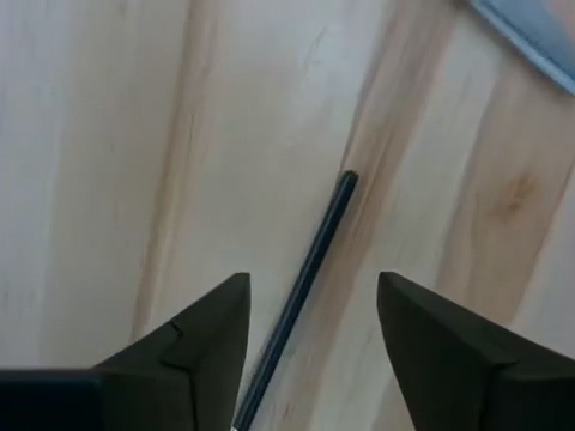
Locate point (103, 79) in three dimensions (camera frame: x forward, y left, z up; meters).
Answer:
(0.108, 0.052, 0.038)

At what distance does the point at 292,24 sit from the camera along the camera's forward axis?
11.2 cm

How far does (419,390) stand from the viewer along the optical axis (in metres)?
0.082

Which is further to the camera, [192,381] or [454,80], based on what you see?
[454,80]

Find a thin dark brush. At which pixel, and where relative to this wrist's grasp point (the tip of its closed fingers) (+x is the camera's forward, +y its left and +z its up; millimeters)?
(308, 281), offset (22, 1, -2)

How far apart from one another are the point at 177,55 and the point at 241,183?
4.1 cm

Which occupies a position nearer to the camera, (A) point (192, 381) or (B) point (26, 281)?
(A) point (192, 381)

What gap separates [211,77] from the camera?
112mm

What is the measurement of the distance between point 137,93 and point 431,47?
89 mm

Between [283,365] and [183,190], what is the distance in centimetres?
7.2

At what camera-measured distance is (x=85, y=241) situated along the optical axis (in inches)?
4.67

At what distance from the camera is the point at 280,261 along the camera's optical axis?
0.424ft

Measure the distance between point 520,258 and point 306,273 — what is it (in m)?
0.080

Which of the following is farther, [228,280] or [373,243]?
[373,243]

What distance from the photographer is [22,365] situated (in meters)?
0.126

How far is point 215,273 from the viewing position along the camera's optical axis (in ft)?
0.418

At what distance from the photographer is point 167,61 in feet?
0.360

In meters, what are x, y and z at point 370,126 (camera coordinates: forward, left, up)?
(0.122, -0.026, 0.028)
